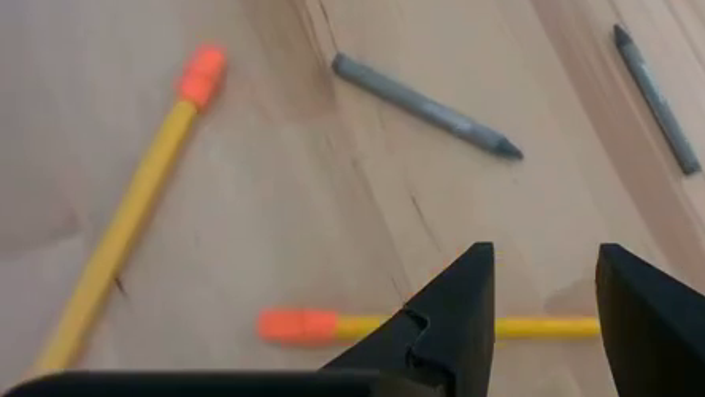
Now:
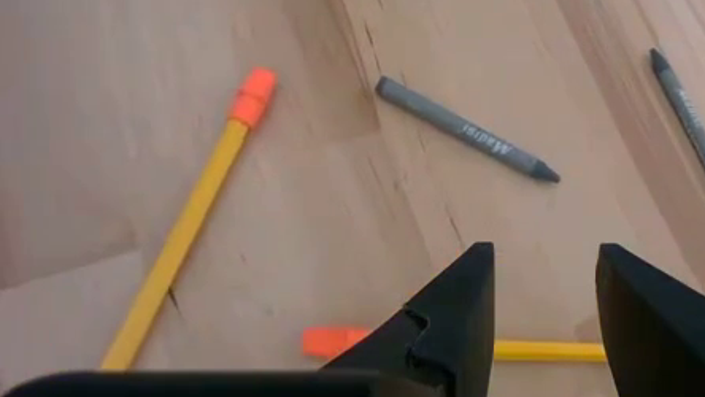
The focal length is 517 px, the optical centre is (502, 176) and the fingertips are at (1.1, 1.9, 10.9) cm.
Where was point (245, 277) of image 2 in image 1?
[199, 260]
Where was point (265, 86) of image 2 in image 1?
[214, 64]
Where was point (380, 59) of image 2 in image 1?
[335, 36]
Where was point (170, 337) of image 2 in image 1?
[118, 324]
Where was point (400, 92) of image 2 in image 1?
[357, 70]
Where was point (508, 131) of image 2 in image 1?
[471, 109]
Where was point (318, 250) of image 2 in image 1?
[275, 232]
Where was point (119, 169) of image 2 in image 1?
[58, 151]
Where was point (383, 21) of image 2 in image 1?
out of view
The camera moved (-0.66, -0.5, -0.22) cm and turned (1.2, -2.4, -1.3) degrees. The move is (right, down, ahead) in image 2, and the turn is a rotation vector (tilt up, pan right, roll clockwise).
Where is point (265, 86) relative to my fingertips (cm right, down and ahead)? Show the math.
In image 1: (214, 64)
Lens distortion: small
Without the rotation = (214, 64) rotated by (-1.2, 2.4, 1.3) degrees = (245, 72)
Shift in x = 245 - 265 = -20 px
Pixels from centre = 245 - 502 = -257 px
Depth = (focal length * move right - pixels from centre * move ahead) / shift = (517 * (-0.66) - (-257) * (-0.22)) / (-20) = (-341.22 - 56.54) / (-20) = -397.76 / (-20) = 19.9 cm
Right of the camera = (x - centre x) * depth / focal length = (265 - 502) * 19.9 / 517 = -9.1 cm
Down from the camera = (y - centre y) * depth / focal length = (86 - 176) * 19.9 / 517 = -3.5 cm
From the fingertips = (right, down, depth) - fingertips = (-9.1, -3.5, 19.9) - (1.1, 1.9, 10.9) = (-10.2, -5.4, 9.0) cm
Between the fingers? no
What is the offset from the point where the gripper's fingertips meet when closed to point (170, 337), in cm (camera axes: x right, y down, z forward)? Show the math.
In image 1: (118, 324)
Lens distortion: small
Without the rotation = (118, 324) rotated by (-1.2, 2.4, 1.3) degrees = (145, 323)
Shift in x = 145 - 170 = -25 px
Pixels from centre = 145 - 502 = -357 px
Depth = (focal length * move right - pixels from centre * move ahead) / shift = (517 * (-0.66) - (-357) * (-0.22)) / (-25) = (-341.22 - 78.54) / (-25) = -419.76 / (-25) = 16.8 cm
Right of the camera = (x - centre x) * depth / focal length = (170 - 502) * 16.8 / 517 = -10.8 cm
Down from the camera = (y - centre y) * depth / focal length = (337 - 176) * 16.8 / 517 = 5.2 cm
From the fingertips = (right, down, depth) - fingertips = (-10.8, 5.2, 16.8) - (1.1, 1.9, 10.9) = (-11.9, 3.3, 5.9) cm
Between the fingers? no
